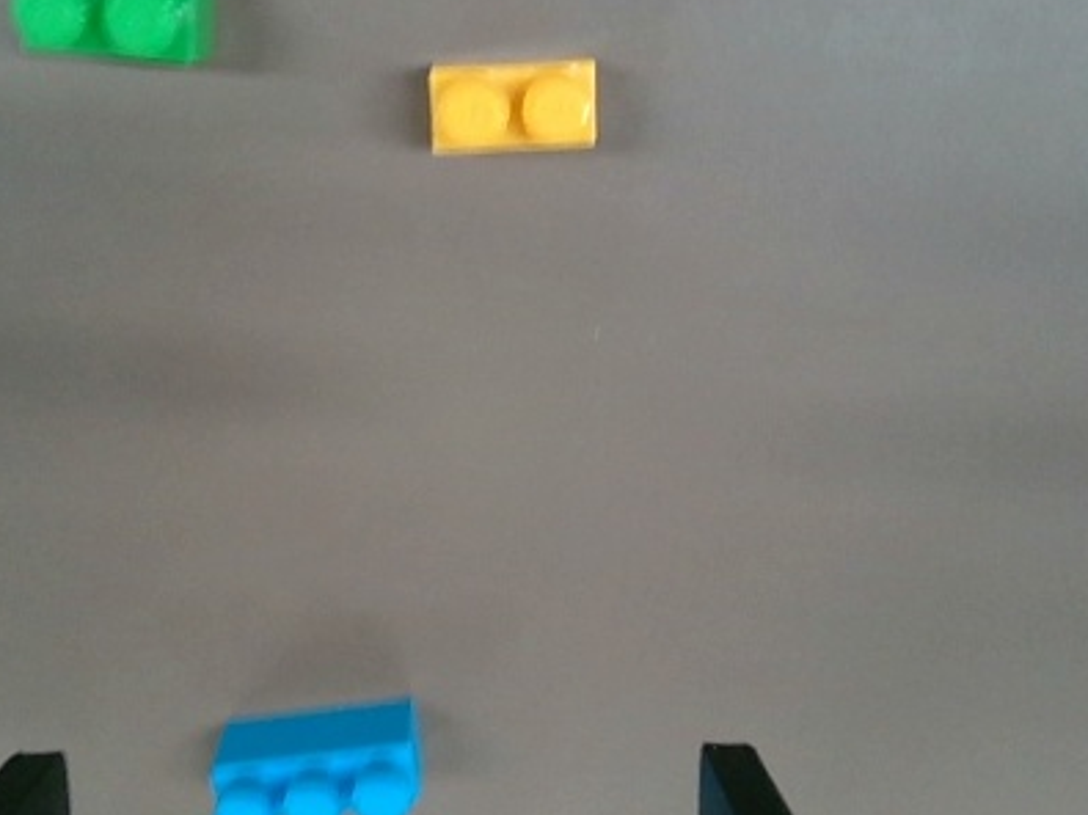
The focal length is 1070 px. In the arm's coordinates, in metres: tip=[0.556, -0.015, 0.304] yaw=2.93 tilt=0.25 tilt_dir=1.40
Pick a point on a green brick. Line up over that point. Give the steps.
Green brick: at (72, 9)
Spot straight below the gripper: (424, 270)
Offset right in the image ≈ -0.123 m
Offset up in the image ≈ 0.110 m
Image right, in the arm's axes = (cos(yaw), sin(yaw)) = (cos(2.93), sin(2.93)) = (-0.978, 0.210)
Image up, in the arm's axes = (-sin(yaw), cos(yaw)) = (-0.210, -0.978)
Move = offset right · image right + offset up · image up = -0.123 · (-0.978, 0.210) + 0.110 · (-0.210, -0.978) = (0.097, -0.133) m
Target = tip + move = (0.556, -0.015) + (0.097, -0.133) = (0.653, -0.148) m
Length of the move = √(0.097² + (-0.133)²) = 0.165 m
Lined up before moving (within 0.02 m)? 0.165 ≥ 0.02, so no
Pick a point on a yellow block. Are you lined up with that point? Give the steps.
Yellow block: at (488, 106)
Spot straight below the gripper: (424, 270)
Offset right in the image ≈ 0.026 m
Offset up in the image ≈ 0.072 m
Image right, in the arm's axes = (cos(yaw), sin(yaw)) = (cos(2.93), sin(2.93)) = (-0.978, 0.210)
Image up, in the arm's axes = (-sin(yaw), cos(yaw)) = (-0.210, -0.978)
Move = offset right · image right + offset up · image up = 0.026 · (-0.978, 0.210) + 0.072 · (-0.210, -0.978) = (-0.041, -0.065) m
Target = tip + move = (0.556, -0.015) + (-0.041, -0.065) = (0.515, -0.080) m
Length of the move = √((-0.041)² + (-0.065)²) = 0.077 m
Lined up (within 0.02 m)? 0.077 ≥ 0.02, so no
